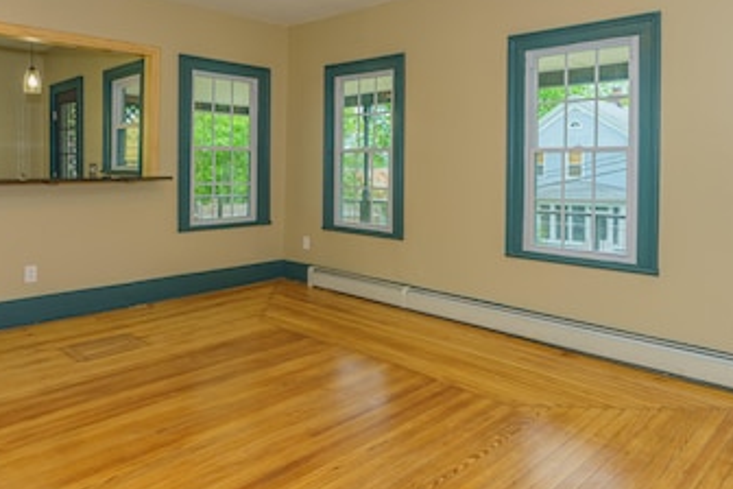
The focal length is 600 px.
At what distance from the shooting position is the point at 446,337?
442 centimetres

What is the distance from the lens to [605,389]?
3.47 metres

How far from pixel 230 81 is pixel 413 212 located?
2.24 meters

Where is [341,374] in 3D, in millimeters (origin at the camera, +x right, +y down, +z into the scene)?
(-151, 743, 3645)

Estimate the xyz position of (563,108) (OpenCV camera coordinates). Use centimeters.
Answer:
(139, -97, 419)

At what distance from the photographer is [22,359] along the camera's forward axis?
3.82 meters

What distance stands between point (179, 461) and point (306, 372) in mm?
1161

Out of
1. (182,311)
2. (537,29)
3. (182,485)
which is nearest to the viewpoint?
(182,485)

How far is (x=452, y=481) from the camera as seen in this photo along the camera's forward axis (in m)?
2.48

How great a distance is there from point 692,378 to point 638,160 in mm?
1324

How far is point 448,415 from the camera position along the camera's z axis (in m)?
3.10

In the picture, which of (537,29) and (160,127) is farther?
(160,127)

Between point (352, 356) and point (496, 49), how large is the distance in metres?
2.47

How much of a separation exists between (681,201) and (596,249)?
66 cm

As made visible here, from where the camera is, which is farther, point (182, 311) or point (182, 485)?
point (182, 311)

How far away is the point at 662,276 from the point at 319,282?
10.1ft

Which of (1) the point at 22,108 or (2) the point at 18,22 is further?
(1) the point at 22,108

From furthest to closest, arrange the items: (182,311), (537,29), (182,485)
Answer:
1. (182,311)
2. (537,29)
3. (182,485)

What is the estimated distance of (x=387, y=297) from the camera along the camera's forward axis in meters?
5.27

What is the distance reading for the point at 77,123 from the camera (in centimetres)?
541

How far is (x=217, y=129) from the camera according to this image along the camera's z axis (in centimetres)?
564

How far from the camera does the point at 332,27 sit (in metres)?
5.58

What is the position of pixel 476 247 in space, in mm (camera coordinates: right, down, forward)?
(851, 6, 4726)
